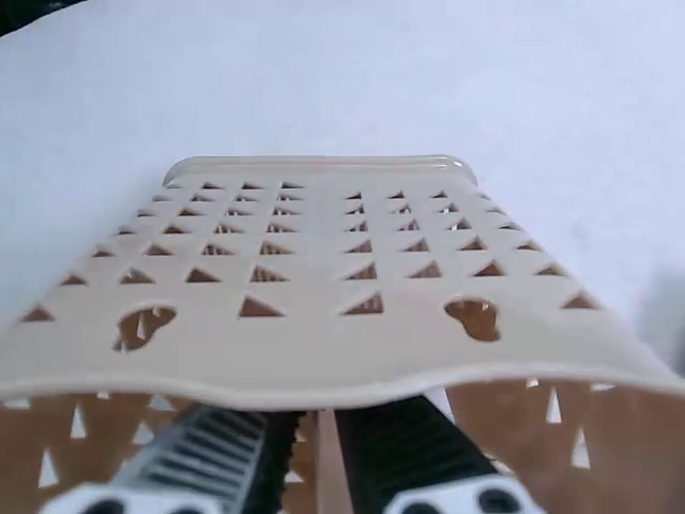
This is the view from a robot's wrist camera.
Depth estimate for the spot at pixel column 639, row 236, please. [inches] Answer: 9.7 inches
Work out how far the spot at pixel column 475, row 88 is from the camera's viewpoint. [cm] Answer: 26.4 centimeters
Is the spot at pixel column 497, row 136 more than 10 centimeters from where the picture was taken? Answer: Yes
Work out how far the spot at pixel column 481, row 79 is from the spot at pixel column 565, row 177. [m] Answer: 0.069 meters
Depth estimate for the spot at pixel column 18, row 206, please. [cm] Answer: 27.8 centimeters
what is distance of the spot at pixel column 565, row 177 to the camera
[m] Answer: 0.253 meters
